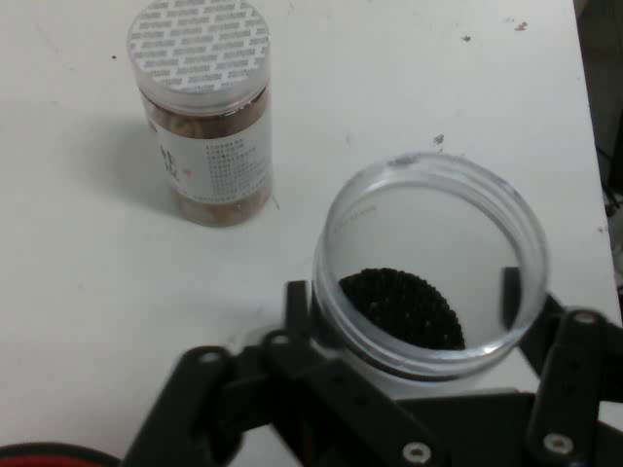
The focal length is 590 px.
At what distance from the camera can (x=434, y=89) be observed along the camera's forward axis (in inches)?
16.35

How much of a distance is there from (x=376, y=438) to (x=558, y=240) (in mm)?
302

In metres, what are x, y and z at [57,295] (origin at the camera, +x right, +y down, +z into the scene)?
(-0.141, 0.034, 0.328)

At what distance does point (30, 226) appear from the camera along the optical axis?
348 mm

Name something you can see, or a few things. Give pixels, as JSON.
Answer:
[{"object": "jar", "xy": [434, 282]}]

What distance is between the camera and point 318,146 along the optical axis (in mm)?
387

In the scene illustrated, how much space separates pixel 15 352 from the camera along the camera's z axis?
1.024 feet

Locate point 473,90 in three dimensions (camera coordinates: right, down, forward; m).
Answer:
(0.113, -0.100, 0.417)

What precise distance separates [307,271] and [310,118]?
11.5 centimetres

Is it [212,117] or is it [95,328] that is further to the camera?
[95,328]

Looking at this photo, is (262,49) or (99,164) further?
(99,164)

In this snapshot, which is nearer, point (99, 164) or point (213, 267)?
point (213, 267)

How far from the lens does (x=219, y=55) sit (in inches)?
10.31

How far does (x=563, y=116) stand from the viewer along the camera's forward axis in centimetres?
40.9

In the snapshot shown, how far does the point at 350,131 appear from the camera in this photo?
39.4 cm

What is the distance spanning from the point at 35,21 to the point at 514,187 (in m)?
0.353

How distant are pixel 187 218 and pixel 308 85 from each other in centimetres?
13.2

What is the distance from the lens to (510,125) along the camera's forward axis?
40.3cm
